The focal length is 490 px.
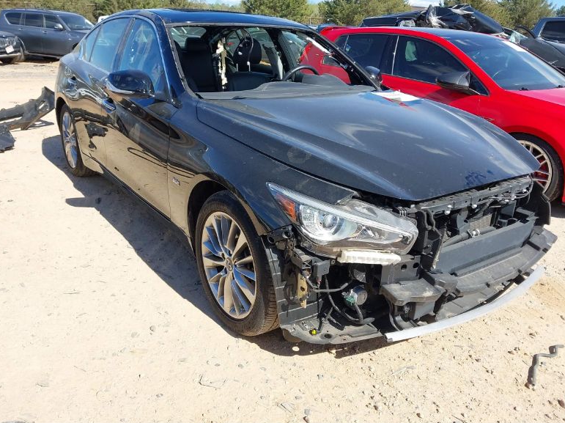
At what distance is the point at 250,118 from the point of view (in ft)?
9.10

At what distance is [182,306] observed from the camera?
311 cm

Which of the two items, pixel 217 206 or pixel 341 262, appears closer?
pixel 341 262

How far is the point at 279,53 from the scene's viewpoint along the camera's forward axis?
13.8ft

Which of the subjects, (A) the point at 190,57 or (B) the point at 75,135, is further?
(B) the point at 75,135

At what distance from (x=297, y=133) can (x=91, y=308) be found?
170cm

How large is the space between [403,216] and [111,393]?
165cm

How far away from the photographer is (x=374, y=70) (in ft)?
14.1

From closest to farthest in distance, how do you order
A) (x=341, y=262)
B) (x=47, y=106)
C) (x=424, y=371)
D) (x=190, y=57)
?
1. (x=341, y=262)
2. (x=424, y=371)
3. (x=190, y=57)
4. (x=47, y=106)

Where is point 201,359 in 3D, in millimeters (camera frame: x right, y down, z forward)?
(-440, 801, 2646)

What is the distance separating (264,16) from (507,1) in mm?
39349

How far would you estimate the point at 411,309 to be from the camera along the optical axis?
2314 millimetres

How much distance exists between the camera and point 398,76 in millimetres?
5883

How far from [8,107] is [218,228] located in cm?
800

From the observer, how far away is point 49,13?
1693 cm

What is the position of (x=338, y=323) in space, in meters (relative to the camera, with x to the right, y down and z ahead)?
(0.27, 0.54, 2.34)

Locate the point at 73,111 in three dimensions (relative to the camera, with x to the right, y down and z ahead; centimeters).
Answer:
(-207, -100, 481)

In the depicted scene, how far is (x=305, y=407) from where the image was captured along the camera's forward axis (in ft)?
7.69

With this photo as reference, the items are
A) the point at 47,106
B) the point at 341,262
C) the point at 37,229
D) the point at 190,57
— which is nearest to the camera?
the point at 341,262

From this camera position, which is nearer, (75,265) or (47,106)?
(75,265)

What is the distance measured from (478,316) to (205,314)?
5.19 ft

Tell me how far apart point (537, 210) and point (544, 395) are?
1071 mm

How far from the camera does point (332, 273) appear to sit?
2.30 metres
